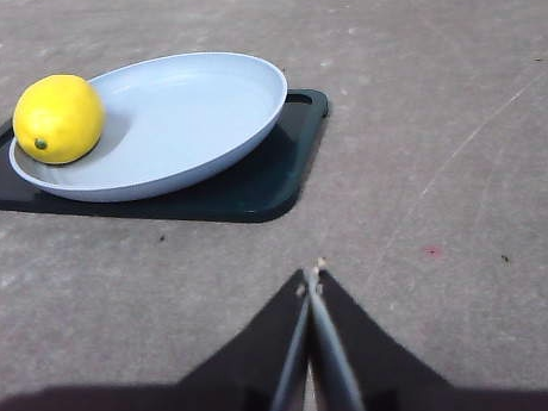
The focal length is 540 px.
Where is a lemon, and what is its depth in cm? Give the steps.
Pixel: (58, 118)
Opposite edges: (17, 140), (100, 99)
Apparent size = sqrt((100 - 17)^2 + (140 - 99)^2) = 93 px
Physical size: about 6.2 cm
Depth = focal length * physical size / apparent size = 540 * 6.2 / 93 = 36.0 cm
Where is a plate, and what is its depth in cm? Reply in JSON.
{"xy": [194, 116], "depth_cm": 42.3}
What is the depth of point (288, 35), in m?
0.581
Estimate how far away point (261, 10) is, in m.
0.656
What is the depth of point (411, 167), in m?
0.356
